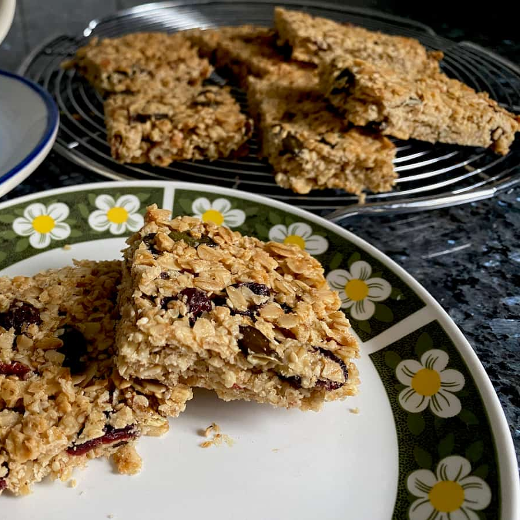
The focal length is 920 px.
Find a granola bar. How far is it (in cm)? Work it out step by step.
Position in the image: (232, 315)
Edges: (124, 270), (357, 371)
Apparent span = √((357 − 124)² + (371 − 270)²) = 254 px
Real span ≈ 6.5 cm
Distance = focal length × real span ÷ apparent span = 920 × 6.5 ÷ 254 = 23.5 cm
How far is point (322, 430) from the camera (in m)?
0.241
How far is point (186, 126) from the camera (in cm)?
34.2
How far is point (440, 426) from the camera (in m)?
0.235
